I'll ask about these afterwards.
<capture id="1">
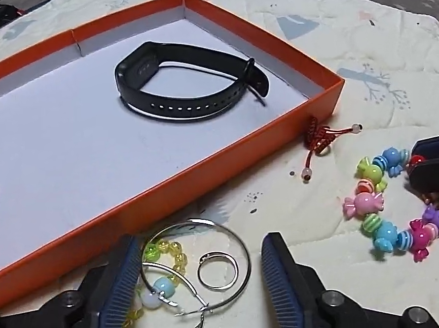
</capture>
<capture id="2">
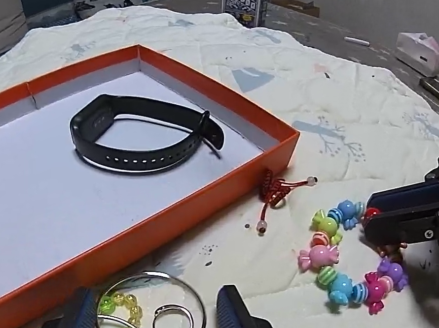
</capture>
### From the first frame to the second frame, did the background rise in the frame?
no

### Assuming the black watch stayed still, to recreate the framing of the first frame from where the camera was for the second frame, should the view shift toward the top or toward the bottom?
toward the bottom

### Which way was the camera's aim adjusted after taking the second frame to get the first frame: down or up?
down

